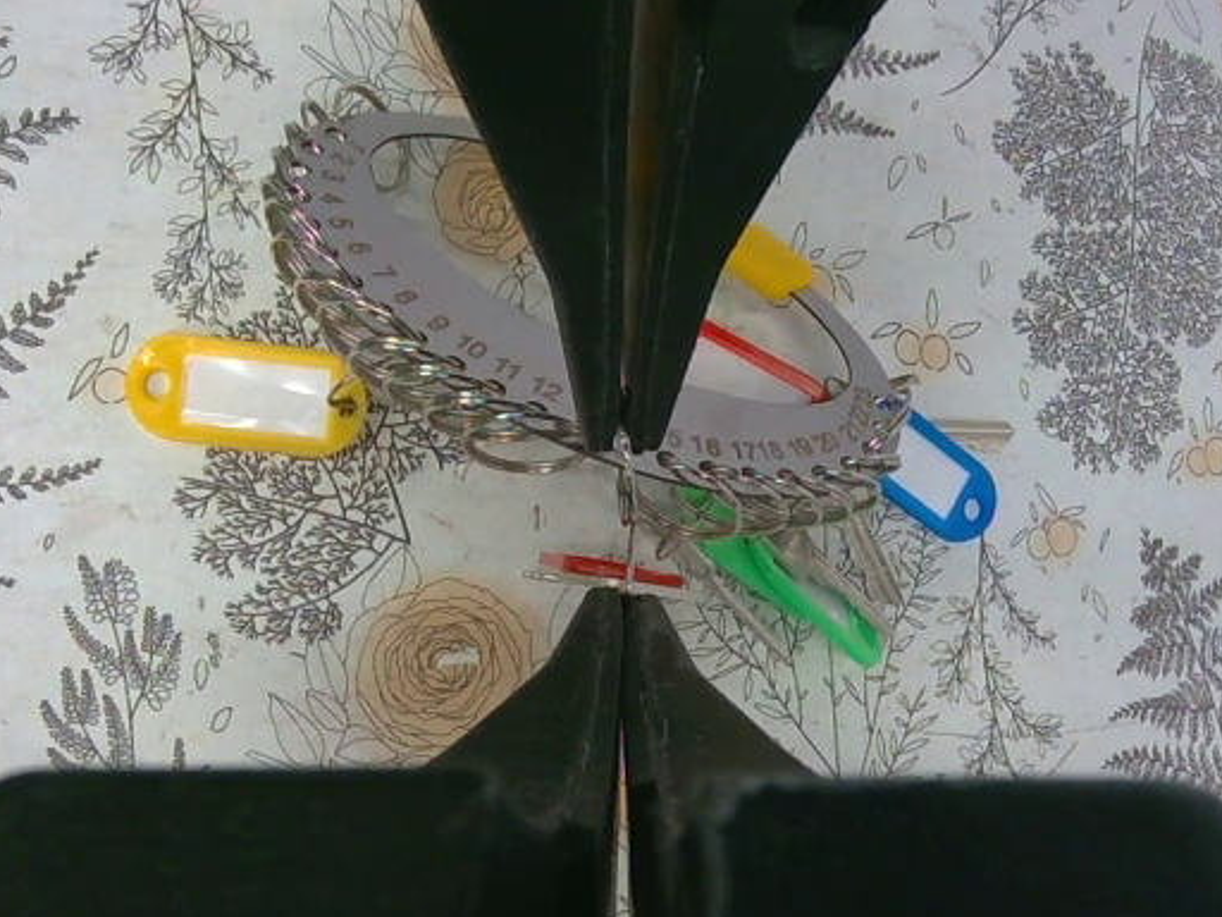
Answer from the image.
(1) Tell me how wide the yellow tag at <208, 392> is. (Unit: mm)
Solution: roughly 21 millimeters
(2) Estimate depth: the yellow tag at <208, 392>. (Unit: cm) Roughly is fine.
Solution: Approximately 19 centimeters.
